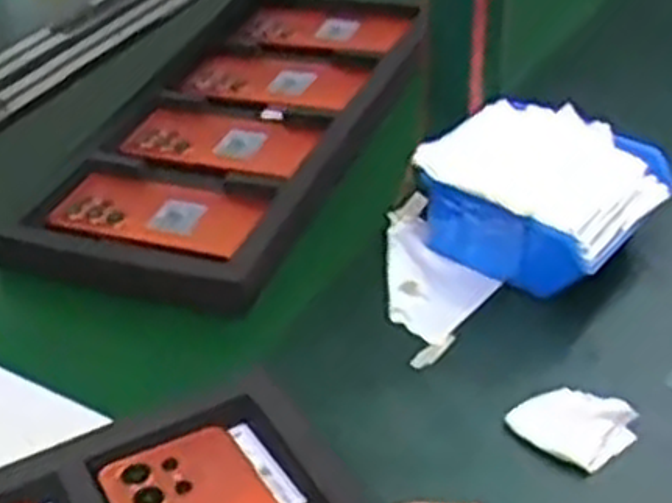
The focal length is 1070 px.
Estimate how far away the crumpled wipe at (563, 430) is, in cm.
63.8
